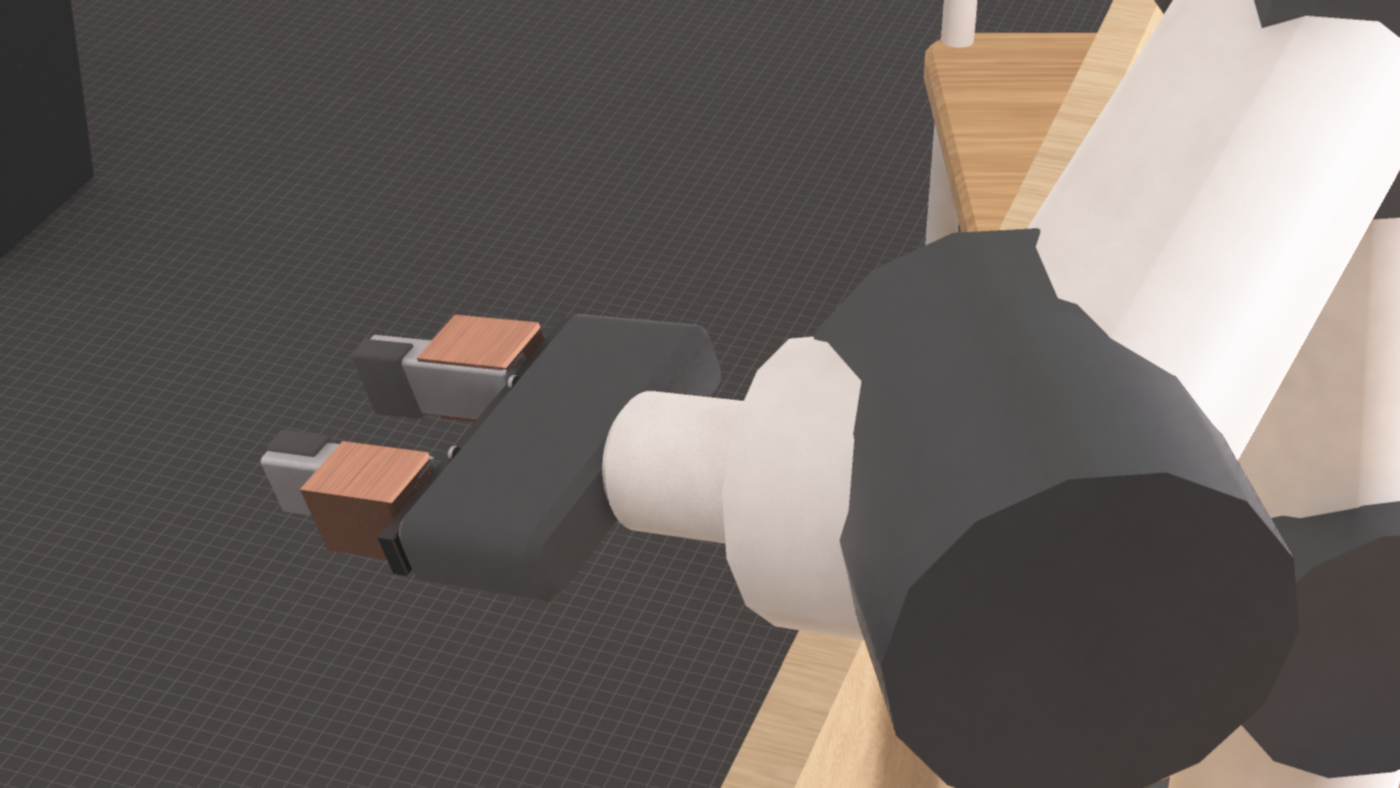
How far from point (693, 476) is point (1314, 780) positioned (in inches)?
12.23

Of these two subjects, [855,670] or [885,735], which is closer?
[855,670]

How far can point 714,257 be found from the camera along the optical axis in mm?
2786

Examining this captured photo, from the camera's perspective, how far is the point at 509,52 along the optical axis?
10.469 ft

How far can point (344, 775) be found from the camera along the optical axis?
82.36 inches

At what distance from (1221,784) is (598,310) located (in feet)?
5.967

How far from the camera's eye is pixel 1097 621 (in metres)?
0.616

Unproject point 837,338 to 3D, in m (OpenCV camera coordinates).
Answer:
(0.037, -0.015, 0.683)

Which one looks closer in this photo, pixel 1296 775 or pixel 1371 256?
pixel 1371 256

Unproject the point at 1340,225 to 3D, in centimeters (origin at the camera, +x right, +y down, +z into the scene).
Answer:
(17.3, -4.6, 69.1)

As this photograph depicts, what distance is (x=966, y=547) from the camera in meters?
0.597

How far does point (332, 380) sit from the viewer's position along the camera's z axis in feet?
8.444

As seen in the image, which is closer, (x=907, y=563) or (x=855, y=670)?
(x=907, y=563)

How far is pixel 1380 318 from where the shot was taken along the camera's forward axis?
0.783 metres

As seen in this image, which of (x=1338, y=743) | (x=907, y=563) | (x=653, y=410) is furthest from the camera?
(x=1338, y=743)

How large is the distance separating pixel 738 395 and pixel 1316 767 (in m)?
1.713

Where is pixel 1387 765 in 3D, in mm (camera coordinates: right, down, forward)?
(233, 126, 868)

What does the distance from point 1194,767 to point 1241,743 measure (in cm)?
3.2

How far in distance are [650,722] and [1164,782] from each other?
1160 millimetres

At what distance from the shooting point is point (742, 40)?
3230mm

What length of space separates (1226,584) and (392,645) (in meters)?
1.671

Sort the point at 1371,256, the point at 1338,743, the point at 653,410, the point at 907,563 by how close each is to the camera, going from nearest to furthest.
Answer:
the point at 907,563
the point at 653,410
the point at 1371,256
the point at 1338,743

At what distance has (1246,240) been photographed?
26.25 inches
